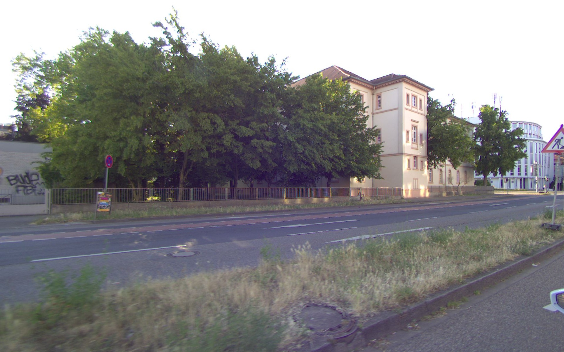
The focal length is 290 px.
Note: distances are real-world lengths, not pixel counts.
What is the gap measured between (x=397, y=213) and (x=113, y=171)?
53.4ft

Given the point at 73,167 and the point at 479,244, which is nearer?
the point at 479,244

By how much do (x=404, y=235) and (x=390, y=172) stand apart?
28.5 meters

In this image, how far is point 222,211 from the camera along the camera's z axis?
15803 millimetres

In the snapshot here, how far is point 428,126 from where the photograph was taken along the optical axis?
3511 centimetres

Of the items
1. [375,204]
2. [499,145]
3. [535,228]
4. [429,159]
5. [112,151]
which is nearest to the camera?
[535,228]

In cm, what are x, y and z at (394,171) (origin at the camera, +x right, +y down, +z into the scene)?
(1236, -70, 3227)

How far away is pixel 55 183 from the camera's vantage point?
700 inches

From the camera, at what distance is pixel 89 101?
57.1 ft

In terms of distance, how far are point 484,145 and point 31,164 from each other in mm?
60511

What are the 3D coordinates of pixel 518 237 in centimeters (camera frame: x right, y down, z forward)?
(544, 132, 671)

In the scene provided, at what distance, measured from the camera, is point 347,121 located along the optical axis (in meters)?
23.4

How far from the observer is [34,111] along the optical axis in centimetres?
3904

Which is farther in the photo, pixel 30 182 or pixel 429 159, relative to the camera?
pixel 429 159

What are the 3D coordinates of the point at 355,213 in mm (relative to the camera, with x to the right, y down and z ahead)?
(3639, 1710, 14667)

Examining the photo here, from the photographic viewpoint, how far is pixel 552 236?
7.17 m

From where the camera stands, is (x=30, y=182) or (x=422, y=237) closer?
(x=422, y=237)

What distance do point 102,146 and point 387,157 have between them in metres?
27.9

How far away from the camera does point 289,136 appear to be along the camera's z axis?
18.1 meters

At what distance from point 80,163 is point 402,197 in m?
25.4

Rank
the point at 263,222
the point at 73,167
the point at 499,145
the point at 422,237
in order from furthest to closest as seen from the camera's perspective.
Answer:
the point at 499,145 > the point at 73,167 > the point at 263,222 > the point at 422,237

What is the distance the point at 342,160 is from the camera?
79.0 ft

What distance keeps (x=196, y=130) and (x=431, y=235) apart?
15.0m
